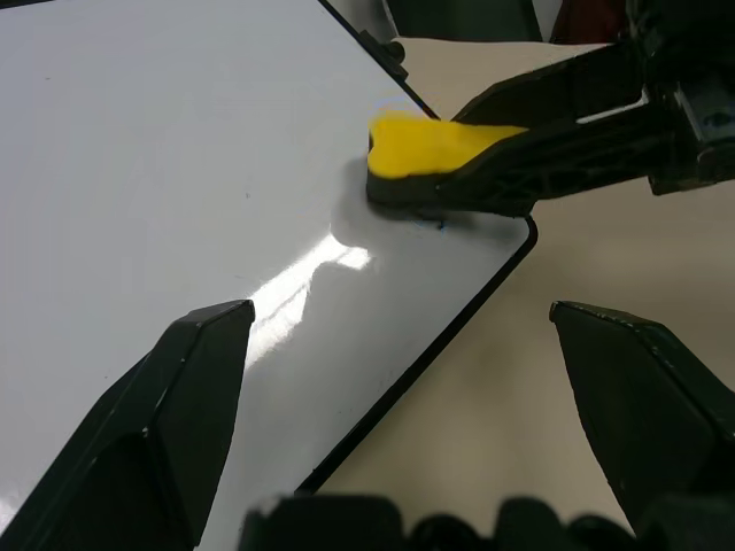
**Could you tell me how far apart the spot at pixel (616, 327) and the faint blue trace at (442, 231) really are? Use a full sentence.**
Going straight from the spot at pixel (616, 327) to the faint blue trace at (442, 231) covers 0.113 metres.

**How far does the camera sit from the eraser at (431, 144)? Use a full sentence.**
The distance between the camera and the eraser at (431, 144) comes out to 0.168 metres.

**In this picture, how far from the camera is the spot at pixel (616, 327)? Use a full sentence.**
In camera coordinates, the spot at pixel (616, 327) has a depth of 0.079 metres.

**Estimate depth: the faint blue trace at (442, 231). Use a full sentence.**
The scene depth at the faint blue trace at (442, 231) is 0.188 metres.

**What's the distance to the spot at pixel (357, 80) from the camera position? Use a full sentence.**
Relative to the camera, the spot at pixel (357, 80) sits at a depth of 0.216 metres.

**depth of the spot at pixel (338, 17)
Use a full sentence.**
The spot at pixel (338, 17) is at a depth of 0.231 metres.

